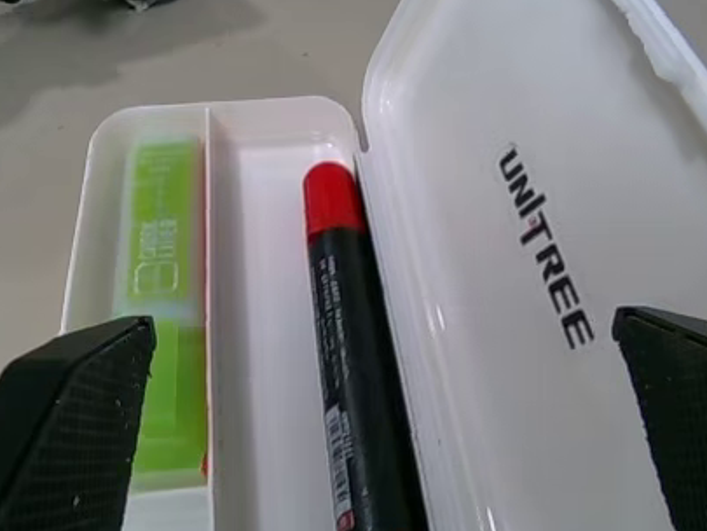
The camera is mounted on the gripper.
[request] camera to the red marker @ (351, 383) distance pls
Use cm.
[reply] The camera is 16.9 centimeters from the red marker @ (351, 383).
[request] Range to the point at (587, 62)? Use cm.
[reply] Maybe 14.1 centimeters.
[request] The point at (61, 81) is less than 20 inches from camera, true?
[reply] yes
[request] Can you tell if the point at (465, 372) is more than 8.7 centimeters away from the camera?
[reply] yes
